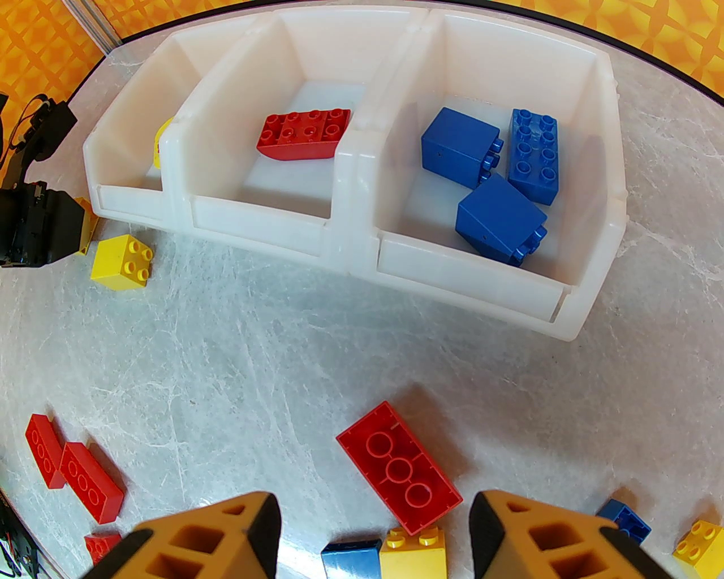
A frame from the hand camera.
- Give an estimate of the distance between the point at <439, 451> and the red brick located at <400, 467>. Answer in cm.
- 2.9 centimeters
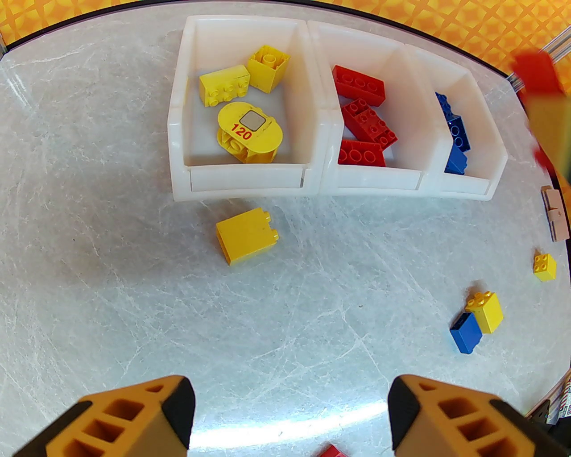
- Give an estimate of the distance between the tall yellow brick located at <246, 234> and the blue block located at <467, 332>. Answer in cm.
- 26.1 centimeters
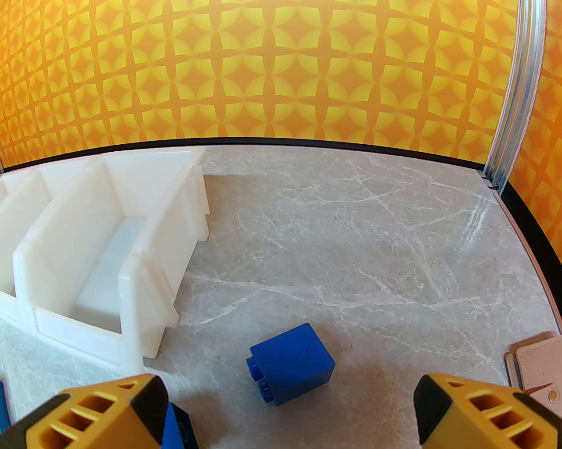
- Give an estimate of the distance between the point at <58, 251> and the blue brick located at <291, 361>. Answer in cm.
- 20.0 centimeters
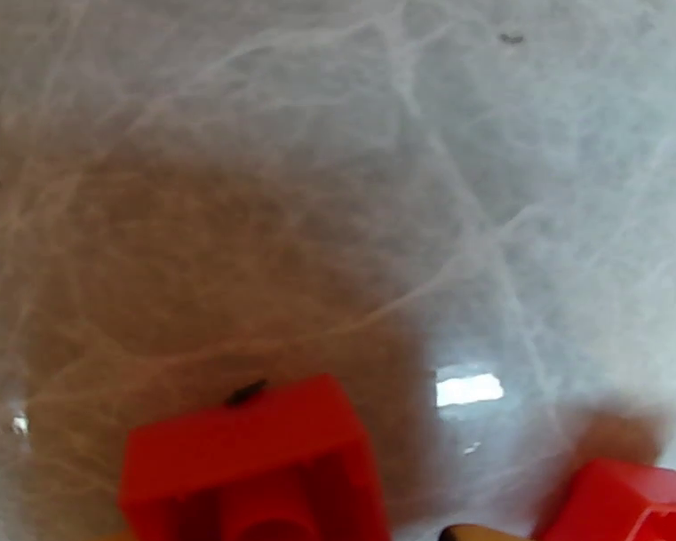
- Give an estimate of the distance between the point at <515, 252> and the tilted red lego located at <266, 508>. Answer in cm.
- 5.7 centimeters
